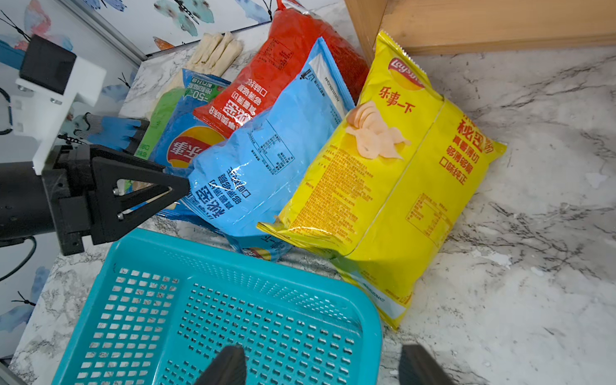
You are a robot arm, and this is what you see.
The picture puts the spot at pixel (204, 204) at a depth of 27.6 cm.
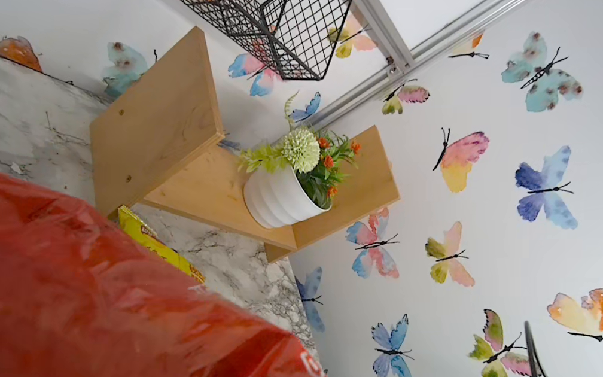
The picture puts the spot at pixel (449, 169) at a depth of 81.3 cm.
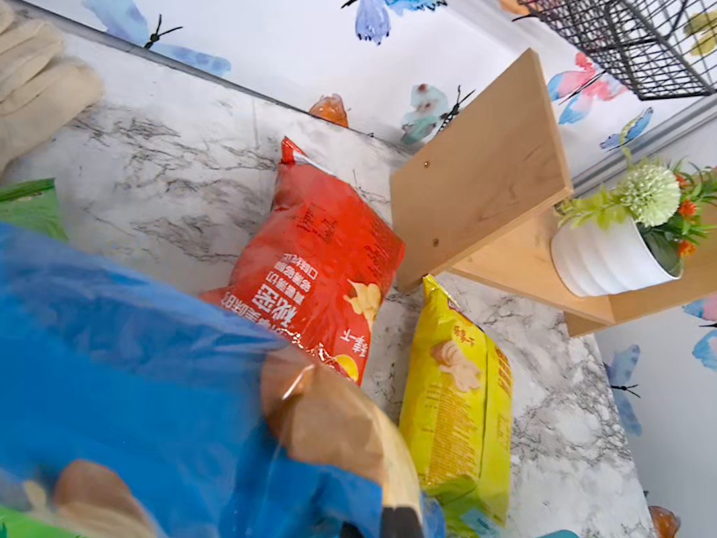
The picture puts the spot at pixel (249, 195) at a depth of 44.5 cm.
